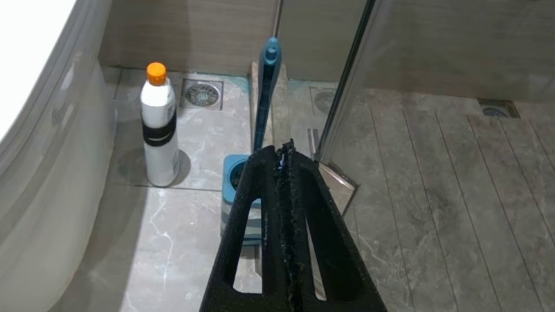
Taking depth into account, what's the distance between the point at (115, 78) and the point at (147, 12)? Roughly is fine.
Answer:
0.18 m
i need the depth for the point at (147, 12)
Roughly is fine.
Answer:
0.92 m
I want to know how far the point at (323, 14) is from the point at (200, 47). Roughly is fine.
Answer:
0.27 m
What's the distance between the point at (119, 306) and the point at (122, 275)? Roughly is fine.
Answer:
0.05 m
